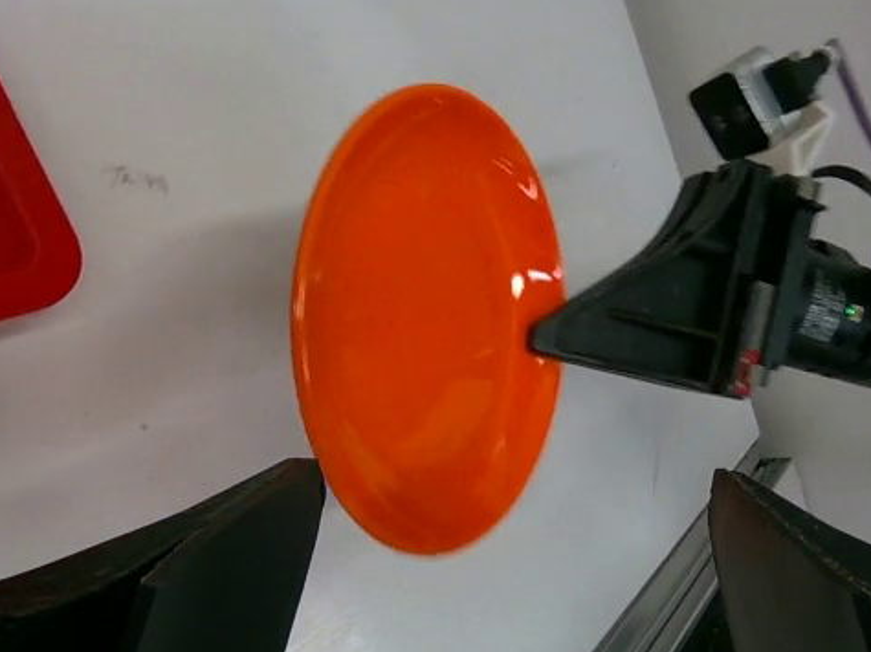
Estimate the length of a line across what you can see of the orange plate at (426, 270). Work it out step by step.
True size ~ 14.7 cm
Edges: (416, 551), (436, 85)
Apparent size = sqrt((436 - 416)**2 + (551 - 85)**2) = 466 px
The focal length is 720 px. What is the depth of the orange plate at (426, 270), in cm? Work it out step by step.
Depth = focal length * true size / apparent size = 720 * 14.7 / 466 = 22.7 cm
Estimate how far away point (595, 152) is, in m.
0.633
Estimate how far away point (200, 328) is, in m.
0.340
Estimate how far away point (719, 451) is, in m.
0.740
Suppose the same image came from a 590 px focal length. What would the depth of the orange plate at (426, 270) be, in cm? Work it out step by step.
Depth = focal length * true size / apparent size = 590 * 14.7 / 466 = 18.6 cm
